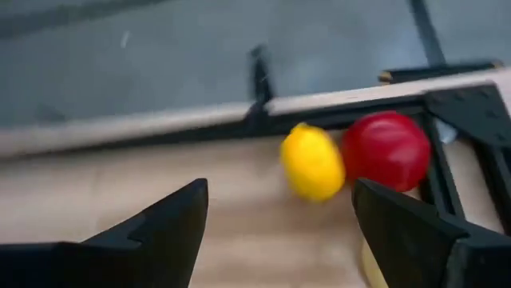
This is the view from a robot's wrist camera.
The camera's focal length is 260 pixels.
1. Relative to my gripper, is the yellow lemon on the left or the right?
Right.
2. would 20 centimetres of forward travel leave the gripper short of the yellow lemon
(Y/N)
N.
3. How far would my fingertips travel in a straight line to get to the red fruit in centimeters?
About 12.6 centimetres.
